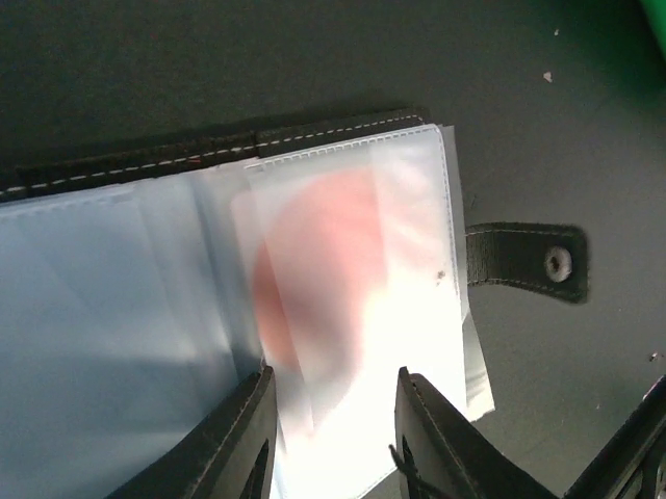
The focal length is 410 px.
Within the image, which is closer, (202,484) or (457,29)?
(202,484)

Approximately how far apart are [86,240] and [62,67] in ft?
0.098

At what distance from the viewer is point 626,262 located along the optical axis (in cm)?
24.6

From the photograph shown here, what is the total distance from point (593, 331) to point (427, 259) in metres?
0.167

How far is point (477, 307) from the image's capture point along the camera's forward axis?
154 mm

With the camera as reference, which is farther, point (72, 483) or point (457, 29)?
point (457, 29)

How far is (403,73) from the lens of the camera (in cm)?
11.6

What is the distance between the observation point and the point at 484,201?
148 millimetres

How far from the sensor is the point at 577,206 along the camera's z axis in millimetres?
194

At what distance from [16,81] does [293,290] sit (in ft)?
0.209

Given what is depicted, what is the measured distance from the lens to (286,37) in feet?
0.306

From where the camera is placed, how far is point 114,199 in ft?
0.246

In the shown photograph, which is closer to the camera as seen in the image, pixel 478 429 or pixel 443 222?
pixel 443 222

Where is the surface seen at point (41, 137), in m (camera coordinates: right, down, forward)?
(-0.050, -0.020, 0.069)

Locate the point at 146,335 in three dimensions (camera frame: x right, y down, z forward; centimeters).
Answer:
(-3.7, 1.6, 8.1)

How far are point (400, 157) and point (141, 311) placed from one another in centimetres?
7.2

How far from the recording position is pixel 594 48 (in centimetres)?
18.4

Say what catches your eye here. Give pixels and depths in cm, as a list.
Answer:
- red-and-white credit card (323,281): 10.0 cm
